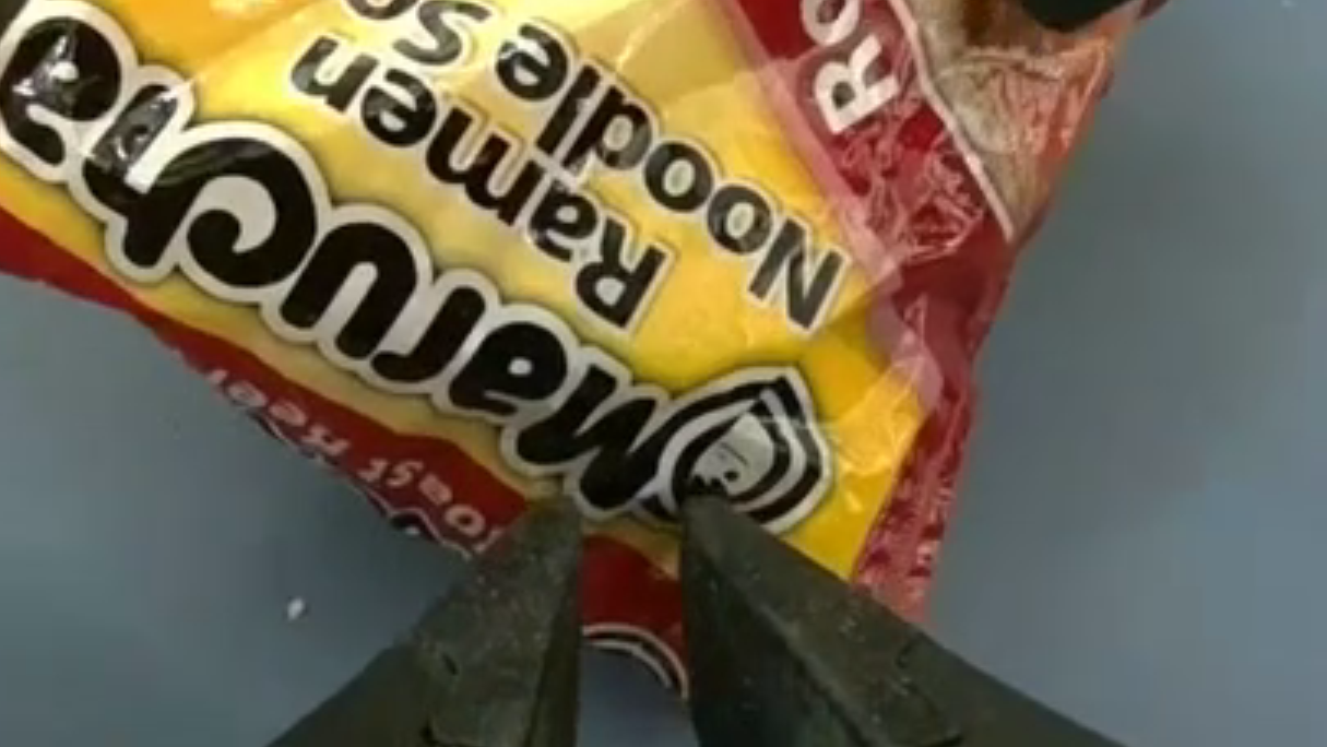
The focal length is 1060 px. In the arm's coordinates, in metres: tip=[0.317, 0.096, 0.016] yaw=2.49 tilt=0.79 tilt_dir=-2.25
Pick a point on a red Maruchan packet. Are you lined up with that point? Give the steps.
Red Maruchan packet: at (499, 80)
Going straight down, the gripper lands at: (627, 551)
Error right in the picture ≈ -0.014 m
Error up in the picture ≈ 0.036 m
Picture right, in the arm's axes = (cos(yaw), sin(yaw)) = (cos(2.49), sin(2.49)) = (-0.795, 0.606)
Picture up, in the arm's axes = (-sin(yaw), cos(yaw)) = (-0.606, -0.795)
Move = error right × picture right + error up × picture up = -0.014 × (-0.795, 0.606) + 0.036 × (-0.606, -0.795) = (-0.011, -0.037) m
Target = tip + move = (0.317, 0.096) + (-0.011, -0.037) = (0.306, 0.059) m
Distance to move = √((-0.011)² + (-0.037)²) = 0.039 m
Lined up (within 0.02 m)? 0.039 ≥ 0.02, so no
